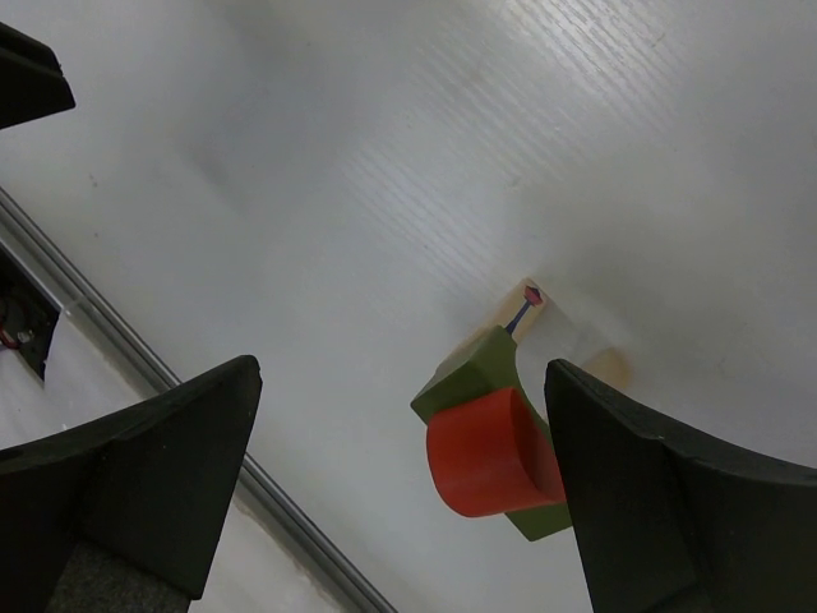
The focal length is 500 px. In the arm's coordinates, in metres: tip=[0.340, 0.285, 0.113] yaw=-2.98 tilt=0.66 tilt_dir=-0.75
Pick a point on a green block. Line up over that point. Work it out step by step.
Green block: at (480, 369)
Spot straight below the gripper: (498, 277)
Offset right in the image ≈ 0.022 m (as if seen from straight overhead; perspective puts the point's pixel left of the landing spot)
Offset up in the image ≈ 0.000 m
Image right, in the arm's axes = (cos(yaw), sin(yaw)) = (cos(-2.98), sin(-2.98)) = (-0.987, -0.161)
Image up, in the arm's axes = (-sin(yaw), cos(yaw)) = (0.161, -0.987)
Move = offset right * image right + offset up * image up = 0.022 * (-0.987, -0.161) + 0.000 * (0.161, -0.987) = (-0.022, -0.004) m
Target = tip + move = (0.340, 0.285) + (-0.022, -0.004) = (0.318, 0.281) m
Length of the move = sqrt((-0.022)^2 + (-0.004)^2) = 0.022 m
Lined up to begin with (within 0.02 m)? 0.022 >= 0.02, so no
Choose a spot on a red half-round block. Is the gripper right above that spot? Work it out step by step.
Red half-round block: at (492, 462)
Spot straight below the gripper: (498, 277)
Offset right in the image ≈ 0.032 m
Offset up in the image ≈ -0.018 m
Image right, in the arm's axes = (cos(yaw), sin(yaw)) = (cos(-2.98), sin(-2.98)) = (-0.987, -0.161)
Image up, in the arm's axes = (-sin(yaw), cos(yaw)) = (0.161, -0.987)
Move = offset right * image right + offset up * image up = 0.032 * (-0.987, -0.161) + (-0.018) * (0.161, -0.987) = (-0.034, 0.013) m
Target = tip + move = (0.340, 0.285) + (-0.034, 0.013) = (0.306, 0.298) m
Length of the move = sqrt((-0.034)^2 + 0.013^2) = 0.036 m
Lined up (within 0.02 m)? 0.036 >= 0.02, so no
